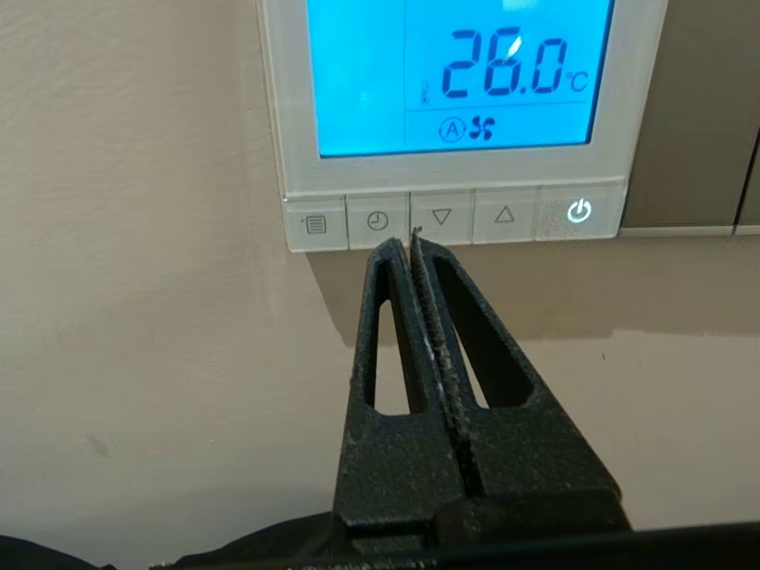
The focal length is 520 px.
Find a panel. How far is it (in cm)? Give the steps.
Location: (461, 176)
Opposite edges: (276, 123), (640, 123)
Size in the image = 640 − 276 = 364 px
True size ≈ 8.1 cm
Distance from the camera = focal length × true size ÷ size in the image = 520 × 8.1 ÷ 364 = 11.6 cm
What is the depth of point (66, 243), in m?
0.149
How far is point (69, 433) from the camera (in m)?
0.187
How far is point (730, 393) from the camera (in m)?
0.173
